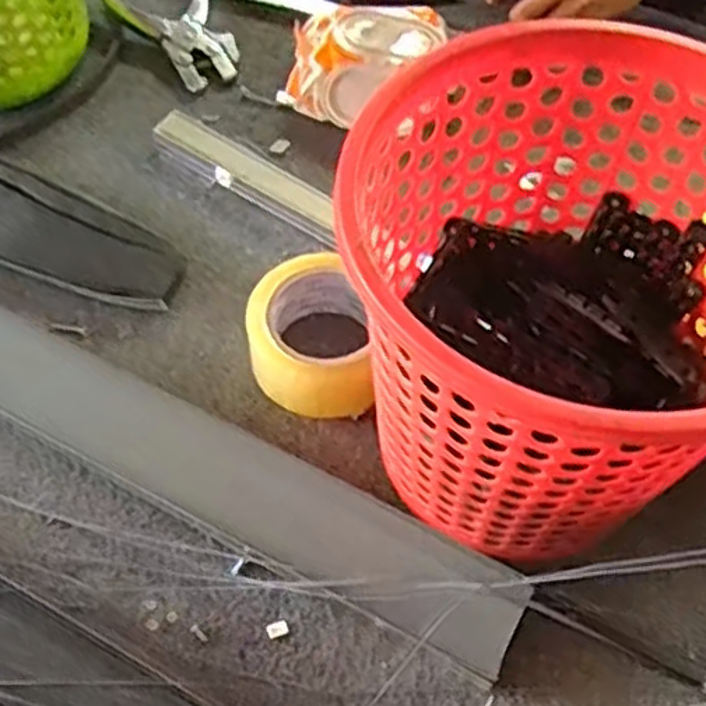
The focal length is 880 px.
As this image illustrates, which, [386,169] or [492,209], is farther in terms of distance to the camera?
[492,209]

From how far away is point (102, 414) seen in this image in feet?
2.009

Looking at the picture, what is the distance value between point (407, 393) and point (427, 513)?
14.2 centimetres

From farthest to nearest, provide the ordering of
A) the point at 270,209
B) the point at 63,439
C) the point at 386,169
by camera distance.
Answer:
the point at 270,209 > the point at 63,439 > the point at 386,169

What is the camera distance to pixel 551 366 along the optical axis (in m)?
0.536

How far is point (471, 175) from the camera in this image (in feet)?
1.791

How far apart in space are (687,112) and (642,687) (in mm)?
345

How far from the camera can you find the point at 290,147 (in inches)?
31.14

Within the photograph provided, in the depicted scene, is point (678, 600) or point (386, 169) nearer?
point (386, 169)

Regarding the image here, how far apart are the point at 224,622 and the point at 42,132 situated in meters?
0.460

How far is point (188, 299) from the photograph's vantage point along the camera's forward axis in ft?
2.238

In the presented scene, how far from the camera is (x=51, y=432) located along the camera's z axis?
2.005 feet

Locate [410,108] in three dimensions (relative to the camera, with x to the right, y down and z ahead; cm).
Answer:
(3.0, -12.6, 47.4)

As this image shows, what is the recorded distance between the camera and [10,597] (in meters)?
0.527

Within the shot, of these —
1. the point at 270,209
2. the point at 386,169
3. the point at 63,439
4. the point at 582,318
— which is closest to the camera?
the point at 386,169

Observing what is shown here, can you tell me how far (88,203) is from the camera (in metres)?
0.730

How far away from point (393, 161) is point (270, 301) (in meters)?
0.189

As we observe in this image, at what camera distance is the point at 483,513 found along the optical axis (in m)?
0.503

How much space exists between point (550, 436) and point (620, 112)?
0.227 metres

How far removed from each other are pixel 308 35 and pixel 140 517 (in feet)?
1.546

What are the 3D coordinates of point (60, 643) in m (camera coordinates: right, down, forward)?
(-0.174, 0.173, 0.509)

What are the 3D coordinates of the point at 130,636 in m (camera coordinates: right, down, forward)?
(-0.140, 0.179, 0.540)

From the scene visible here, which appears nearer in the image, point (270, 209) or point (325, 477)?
point (325, 477)
